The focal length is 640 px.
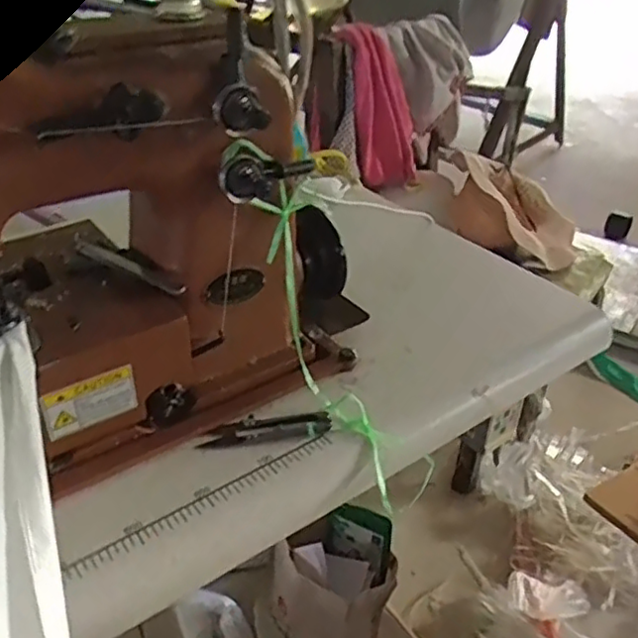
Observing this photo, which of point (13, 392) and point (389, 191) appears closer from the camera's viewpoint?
point (13, 392)

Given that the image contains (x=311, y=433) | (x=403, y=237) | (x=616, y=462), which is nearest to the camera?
(x=311, y=433)

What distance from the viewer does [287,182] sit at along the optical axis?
19.29 inches

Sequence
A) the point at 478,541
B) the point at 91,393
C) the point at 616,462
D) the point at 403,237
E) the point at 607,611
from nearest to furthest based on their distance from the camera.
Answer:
the point at 91,393, the point at 403,237, the point at 607,611, the point at 478,541, the point at 616,462

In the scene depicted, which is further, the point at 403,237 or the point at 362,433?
the point at 403,237

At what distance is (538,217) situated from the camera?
136.1 cm

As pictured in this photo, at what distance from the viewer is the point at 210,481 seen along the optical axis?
18.15 inches

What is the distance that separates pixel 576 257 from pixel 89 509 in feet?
3.82

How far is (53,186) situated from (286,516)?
0.27m

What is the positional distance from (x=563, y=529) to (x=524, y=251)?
0.55m

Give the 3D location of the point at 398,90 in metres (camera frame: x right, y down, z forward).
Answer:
(0.155, -0.445, 1.256)

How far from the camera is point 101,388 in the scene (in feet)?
1.47

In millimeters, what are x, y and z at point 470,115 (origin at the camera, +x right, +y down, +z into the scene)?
(566, -763, 2415)

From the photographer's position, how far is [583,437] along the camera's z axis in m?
1.49

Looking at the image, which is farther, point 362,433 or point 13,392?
point 362,433

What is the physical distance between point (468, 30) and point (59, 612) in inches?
109.98

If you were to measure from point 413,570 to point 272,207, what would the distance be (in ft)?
3.10

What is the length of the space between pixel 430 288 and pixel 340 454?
303mm

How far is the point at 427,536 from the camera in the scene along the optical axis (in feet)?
4.05

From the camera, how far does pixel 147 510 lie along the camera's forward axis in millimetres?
432

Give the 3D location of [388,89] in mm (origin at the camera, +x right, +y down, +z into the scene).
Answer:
(134, -440, 1237)

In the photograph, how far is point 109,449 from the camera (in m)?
0.47

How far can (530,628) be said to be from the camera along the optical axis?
108.4cm
